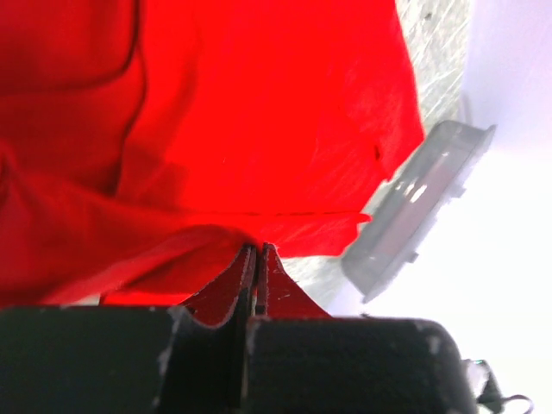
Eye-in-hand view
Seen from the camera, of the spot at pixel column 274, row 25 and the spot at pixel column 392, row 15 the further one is the spot at pixel column 392, row 15.
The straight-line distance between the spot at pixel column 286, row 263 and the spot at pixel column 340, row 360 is 0.443 metres.
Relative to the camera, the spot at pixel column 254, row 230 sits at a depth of 0.315 metres.
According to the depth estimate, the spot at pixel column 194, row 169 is 0.209 metres from the camera.
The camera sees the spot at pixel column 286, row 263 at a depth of 0.469 metres.
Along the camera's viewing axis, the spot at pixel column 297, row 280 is 0.566 metres out.
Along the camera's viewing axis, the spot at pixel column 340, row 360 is 0.031 metres out.
